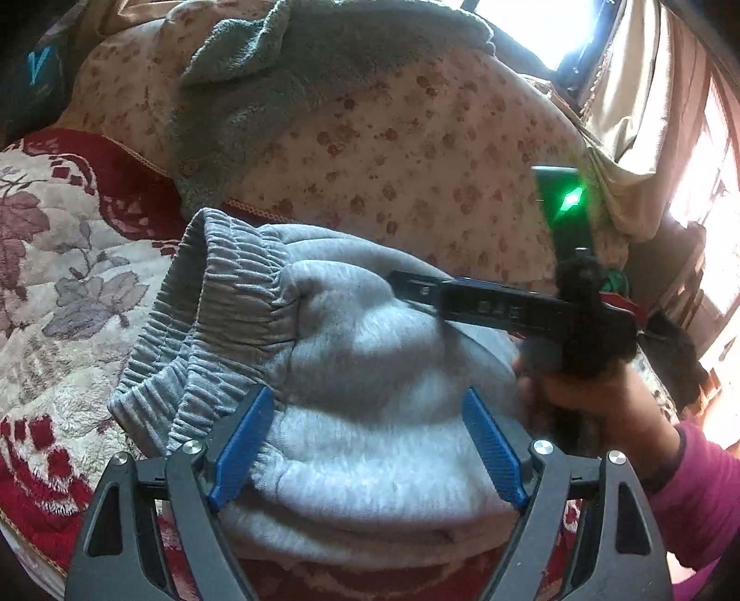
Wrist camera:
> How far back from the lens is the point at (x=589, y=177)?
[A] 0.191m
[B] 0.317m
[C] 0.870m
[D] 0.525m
[D] 0.525m
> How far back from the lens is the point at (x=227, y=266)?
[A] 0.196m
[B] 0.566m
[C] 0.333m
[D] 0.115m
[D] 0.115m
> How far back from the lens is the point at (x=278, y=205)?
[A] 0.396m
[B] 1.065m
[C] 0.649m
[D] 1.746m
[A] 0.396m
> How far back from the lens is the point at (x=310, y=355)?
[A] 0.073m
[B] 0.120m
[B] 0.120m
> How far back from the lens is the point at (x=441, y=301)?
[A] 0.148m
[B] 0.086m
[A] 0.148m
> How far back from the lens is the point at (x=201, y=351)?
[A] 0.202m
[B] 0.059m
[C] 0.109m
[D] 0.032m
[C] 0.109m
